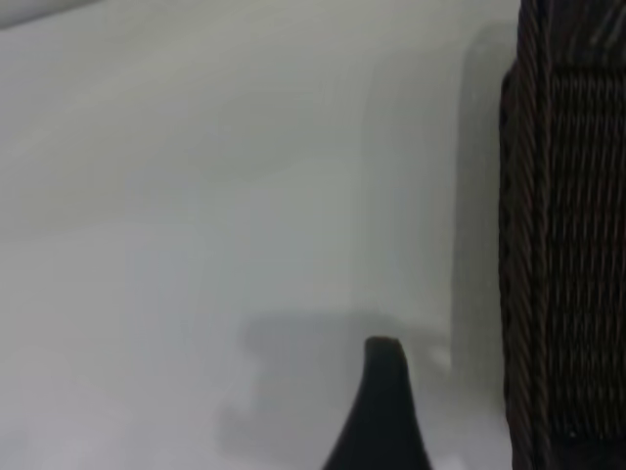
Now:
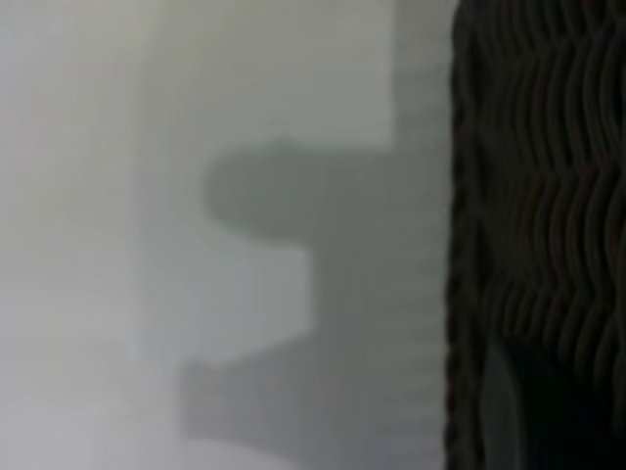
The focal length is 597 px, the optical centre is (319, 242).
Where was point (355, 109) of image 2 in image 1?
[426, 107]
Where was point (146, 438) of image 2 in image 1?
[295, 262]
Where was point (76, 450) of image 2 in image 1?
[257, 265]
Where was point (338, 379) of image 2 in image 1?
[403, 244]
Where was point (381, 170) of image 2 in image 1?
[437, 139]
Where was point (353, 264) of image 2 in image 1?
[417, 185]
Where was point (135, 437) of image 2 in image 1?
[290, 261]
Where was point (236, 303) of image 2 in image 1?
[352, 198]
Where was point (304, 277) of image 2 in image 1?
[390, 189]
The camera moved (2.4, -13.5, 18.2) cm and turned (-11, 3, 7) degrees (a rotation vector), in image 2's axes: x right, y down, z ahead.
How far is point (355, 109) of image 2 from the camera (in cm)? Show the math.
In image 1: (426, 107)
Lens distortion: small
Corrected for the turn = (426, 107) rotated by (11, -3, -7) degrees = (375, -30)
Disparity in y = -30 - 109 = -139 px
Pixels from centre = -30 - 242 = -272 px
Depth = (focal length * move down - pixels from centre * move ahead) / disparity = (597 * (-13.5) - (-272) * 18.2) / (-139) = (-8059.5 - (-4950.4)) / (-139) = -3109.1 / (-139) = 22.4 cm
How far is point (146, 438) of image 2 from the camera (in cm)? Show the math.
In image 1: (295, 262)
Lens distortion: small
Corrected for the turn = (295, 262) rotated by (11, -3, -7) degrees = (259, 151)
Disparity in y = 151 - 438 = -287 px
Pixels from centre = 151 - 242 = -91 px
Depth = (focal length * move down - pixels from centre * move ahead) / disparity = (597 * (-13.5) - (-91) * 18.2) / (-287) = (-8059.5 - (-1656.2)) / (-287) = -6403.3 / (-287) = 22.3 cm
